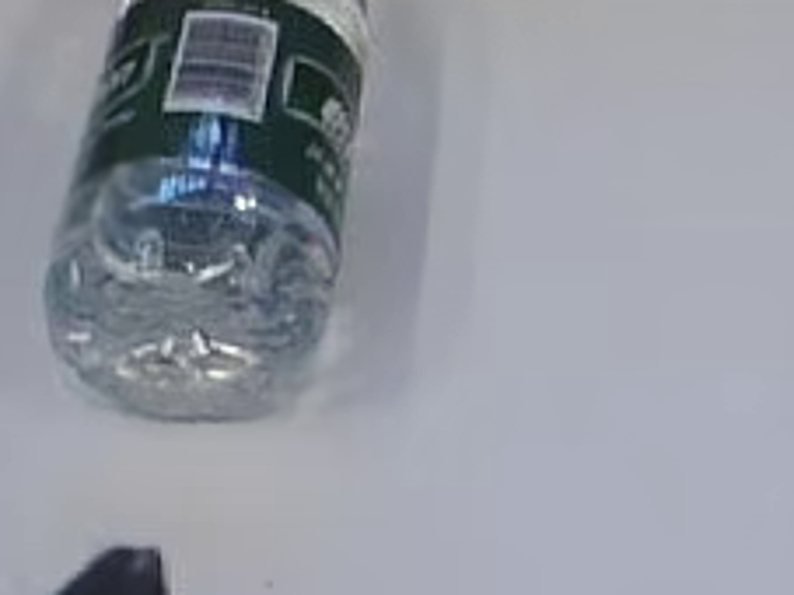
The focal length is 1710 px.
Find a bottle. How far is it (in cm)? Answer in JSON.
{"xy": [194, 271], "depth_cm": 35.5}
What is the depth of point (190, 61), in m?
0.381
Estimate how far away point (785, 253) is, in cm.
43.0
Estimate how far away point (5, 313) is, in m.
0.408
